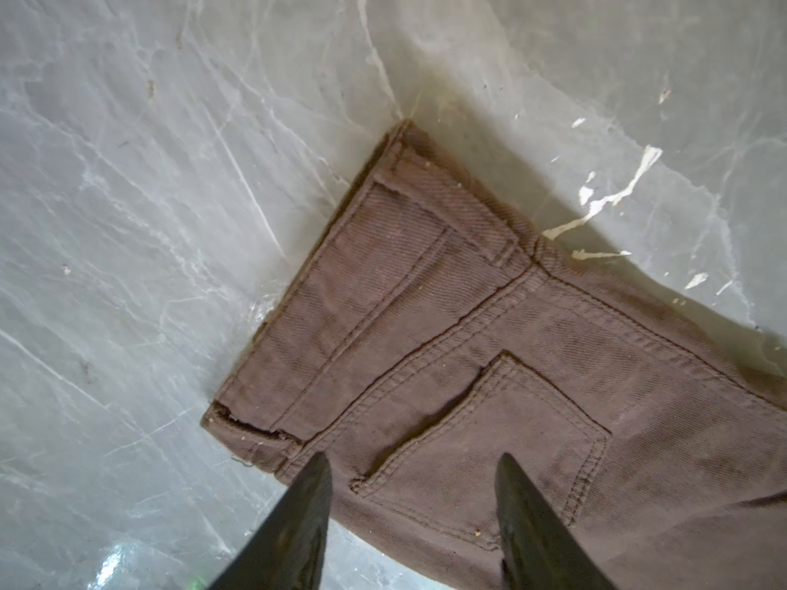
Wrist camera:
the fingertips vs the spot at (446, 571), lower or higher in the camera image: Higher.
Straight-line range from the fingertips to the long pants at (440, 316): 7 centimetres.
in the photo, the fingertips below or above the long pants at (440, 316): Below.
